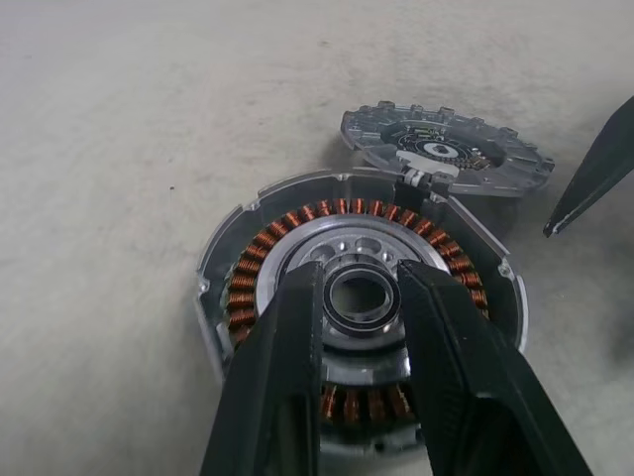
Question: For pixel x=511, y=311 and pixel x=343, y=173, which is farther from the camera? Answer in a sentence.
Answer: Seen from the camera, of pixel x=511, y=311 and pixel x=343, y=173 the further one is pixel x=343, y=173.

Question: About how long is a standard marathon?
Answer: A standard marathon is about 42.2 kilometers long.

Question: how far is pixel x=511, y=311 from the motor housing near x=252, y=289 in real life
(Unit: metres) Answer in a sentence.
Answer: Measured point to point, the motor housing near x=252, y=289 and pixel x=511, y=311 are 0.077 m apart.

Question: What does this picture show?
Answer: It shows an opened round motor-like device with copper coils and a metal center, with dark gripper fingers reaching over it.

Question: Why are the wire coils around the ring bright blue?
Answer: The wire coils aren't blue; they are a copper-orange color.

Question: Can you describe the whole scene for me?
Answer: A round metal device lies open on a plain pale surface, with a ring of wire windings around its center. A separate grey disc-shaped part sits just behind it. Dark gripper fingers come in from the bottom, and another dark pointed object enters from the right.

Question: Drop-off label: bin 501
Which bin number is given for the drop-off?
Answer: The drop-off is bin 501.

Question: Tell me the distance from the viewpoint to the point near x=347, y=246. (Unit: metres) Answer in a sentence.
Answer: The distance from the camera to the point near x=347, y=246 comes out to 0.127 m.

